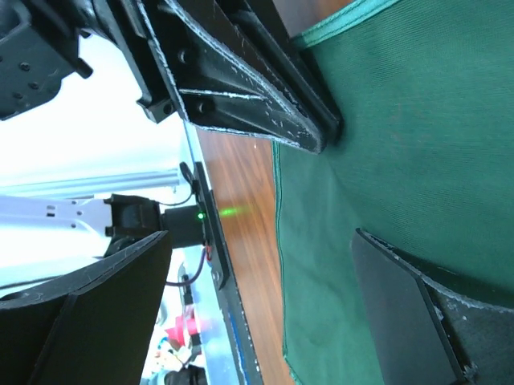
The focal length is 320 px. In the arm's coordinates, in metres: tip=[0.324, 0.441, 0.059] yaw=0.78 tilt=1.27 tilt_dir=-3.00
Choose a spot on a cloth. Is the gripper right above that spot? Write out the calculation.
Cloth: pixel (418, 144)
Where the gripper would land: (341, 223)
Offset right in the image ≈ 0.044 m
Offset up in the image ≈ 0.045 m
Image right, in the arm's axes = (cos(yaw), sin(yaw)) = (cos(0.78), sin(0.78)) = (0.711, 0.703)
Image up, in the arm's axes = (-sin(yaw), cos(yaw)) = (-0.703, 0.711)
Move = offset right × image right + offset up × image up = 0.044 × (0.711, 0.703) + 0.045 × (-0.703, 0.711) = (0.000, 0.063) m
Goal = tip + move = (0.324, 0.441) + (0.000, 0.063) = (0.324, 0.504) m
Distance to move = √(0.000² + 0.063²) = 0.063 m
Lined up (within 0.02 m)? 0.063 ≥ 0.02, so no
